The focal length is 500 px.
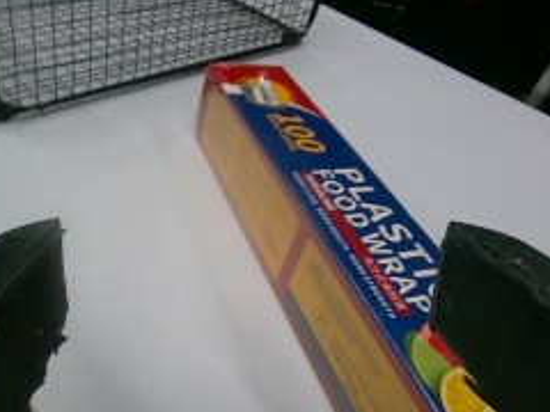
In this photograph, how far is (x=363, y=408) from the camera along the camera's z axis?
19.2cm

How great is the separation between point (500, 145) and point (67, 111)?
33.8 cm

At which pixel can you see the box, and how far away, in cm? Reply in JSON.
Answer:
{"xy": [333, 241], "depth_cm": 20.8}

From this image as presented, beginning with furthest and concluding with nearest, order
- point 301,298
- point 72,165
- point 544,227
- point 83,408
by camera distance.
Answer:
point 544,227, point 72,165, point 301,298, point 83,408

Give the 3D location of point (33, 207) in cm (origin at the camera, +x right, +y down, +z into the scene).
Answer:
(-12.8, 0.0, 24.9)

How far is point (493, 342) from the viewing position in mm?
85

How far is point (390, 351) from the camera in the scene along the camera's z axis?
176mm

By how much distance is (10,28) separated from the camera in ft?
1.265

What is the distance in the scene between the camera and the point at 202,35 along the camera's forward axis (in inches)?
18.03

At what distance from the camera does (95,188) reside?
0.272 metres

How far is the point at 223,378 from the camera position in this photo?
0.206 metres

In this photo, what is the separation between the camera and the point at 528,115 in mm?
496

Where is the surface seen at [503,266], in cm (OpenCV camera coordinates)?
(3.5, 1.0, 8.4)

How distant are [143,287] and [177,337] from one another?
0.032m

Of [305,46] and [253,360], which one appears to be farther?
[305,46]

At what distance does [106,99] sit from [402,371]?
27.0 cm

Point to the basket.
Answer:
(92, 24)

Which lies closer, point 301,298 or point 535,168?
point 301,298

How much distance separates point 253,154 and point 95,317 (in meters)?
0.113
